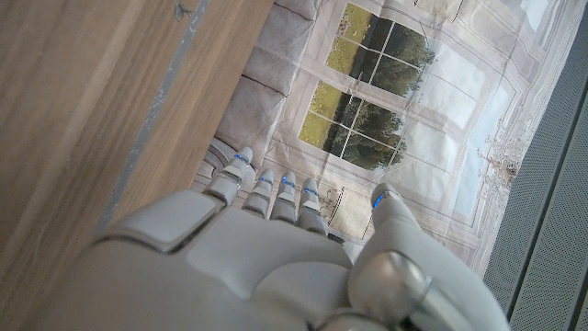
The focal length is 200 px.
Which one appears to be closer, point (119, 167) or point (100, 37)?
point (100, 37)

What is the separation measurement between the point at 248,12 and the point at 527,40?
0.777 m

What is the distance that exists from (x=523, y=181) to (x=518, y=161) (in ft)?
2.472

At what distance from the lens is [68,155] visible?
15.4 centimetres

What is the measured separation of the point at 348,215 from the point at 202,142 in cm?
40.3

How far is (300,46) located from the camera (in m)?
0.521

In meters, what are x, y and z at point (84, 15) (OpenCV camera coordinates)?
(-0.131, -0.090, 0.126)

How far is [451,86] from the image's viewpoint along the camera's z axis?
528mm

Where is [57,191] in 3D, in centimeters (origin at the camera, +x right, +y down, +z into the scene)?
(-18.5, 1.3, 15.7)

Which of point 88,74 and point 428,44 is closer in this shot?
point 88,74

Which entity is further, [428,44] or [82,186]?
[428,44]

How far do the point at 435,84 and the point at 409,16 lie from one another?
171 mm

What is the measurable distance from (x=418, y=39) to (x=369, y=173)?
33.2cm

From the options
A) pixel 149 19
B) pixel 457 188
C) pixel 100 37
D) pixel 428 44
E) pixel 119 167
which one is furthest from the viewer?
pixel 457 188

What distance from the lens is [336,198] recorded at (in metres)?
0.553

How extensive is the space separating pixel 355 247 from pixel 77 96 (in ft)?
1.949

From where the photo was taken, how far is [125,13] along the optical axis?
150 millimetres

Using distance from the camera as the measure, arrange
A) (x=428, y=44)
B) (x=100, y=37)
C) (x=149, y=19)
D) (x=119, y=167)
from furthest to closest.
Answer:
(x=428, y=44), (x=119, y=167), (x=149, y=19), (x=100, y=37)

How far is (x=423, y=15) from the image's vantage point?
51.7 cm

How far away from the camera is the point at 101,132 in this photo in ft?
0.572

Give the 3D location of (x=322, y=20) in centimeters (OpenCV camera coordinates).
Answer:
(6.4, -35.9, 52.2)

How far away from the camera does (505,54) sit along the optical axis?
56.4 centimetres

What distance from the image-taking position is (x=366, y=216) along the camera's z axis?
0.573 meters
